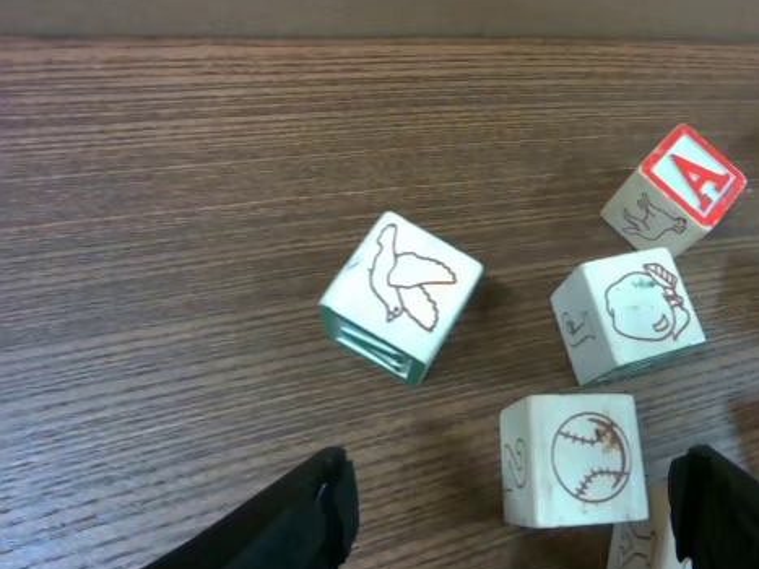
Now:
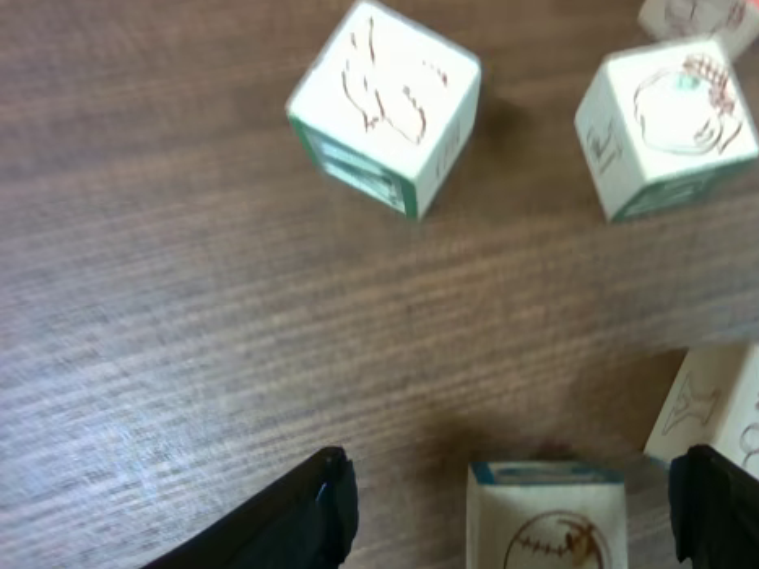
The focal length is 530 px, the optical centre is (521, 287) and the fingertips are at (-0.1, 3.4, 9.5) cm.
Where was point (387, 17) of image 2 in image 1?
[408, 226]
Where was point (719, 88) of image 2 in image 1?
[671, 286]
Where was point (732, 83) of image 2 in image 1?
[681, 282]
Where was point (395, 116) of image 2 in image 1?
[412, 307]
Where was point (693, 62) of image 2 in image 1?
[650, 265]
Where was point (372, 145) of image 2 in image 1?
[392, 332]
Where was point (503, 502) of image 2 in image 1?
out of view
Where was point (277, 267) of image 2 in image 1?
[283, 427]
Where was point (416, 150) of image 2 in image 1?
[429, 336]
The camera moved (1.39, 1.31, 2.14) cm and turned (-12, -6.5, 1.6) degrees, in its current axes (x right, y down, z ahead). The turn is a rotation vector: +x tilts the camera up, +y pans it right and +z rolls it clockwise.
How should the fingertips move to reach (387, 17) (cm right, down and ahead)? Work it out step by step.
Match in image 1: (408, 226)
Lens distortion: small
Corrected for the turn = (408, 226) rotated by (12, 6.5, -1.6) degrees = (463, 114)
Parallax in y = 114 − 17 = 97 px
Pixels from centre = 114 − 287 = -173 px
Depth = (focal length × move down − pixels from centre × move ahead) / parallax = (530 × 1.31 − (-173) × 2.14) / 97 = (694.3 − (-370.22)) / 97 = 1064.52 / 97 = 11.0 cm
Right of the camera = (x − centre x) × depth / focal length = (387 − 521) × 11.0 / 530 = -2.8 cm
Down from the camera = (y − centre y) × depth / focal length = (17 − 287) × 11.0 / 530 = -5.6 cm
From the fingertips = (right, down, depth) − fingertips = (-2.8, -5.6, 11.0) − (-0.1, 3.4, 9.5) = (-2.7, -9.0, 1.5) cm
Would closing now pinch that exact spot? no
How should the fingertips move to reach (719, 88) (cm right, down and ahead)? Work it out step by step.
Match in image 1: (671, 286)
Lens distortion: small
Corrected for the turn = (671, 286) rotated by (12, 6.5, -1.6) degrees = (741, 165)
Parallax in y = 165 − 88 = 77 px
Pixels from centre = 165 − 287 = -122 px
Depth = (focal length × move down − pixels from centre × move ahead) / parallax = (530 × 1.31 − (-122) × 2.14) / 77 = (694.3 − (-261.08)) / 77 = 955.38 / 77 = 12.4 cm
Right of the camera = (x − centre x) × depth / focal length = (719 − 521) × 12.4 / 530 = 4.6 cm
Down from the camera = (y − centre y) × depth / focal length = (88 − 287) × 12.4 / 530 = -4.7 cm
From the fingertips = (right, down, depth) − fingertips = (4.6, -4.7, 12.4) − (-0.1, 3.4, 9.5) = (4.7, -8.1, 2.9) cm
Would closing now pinch that exact spot? no
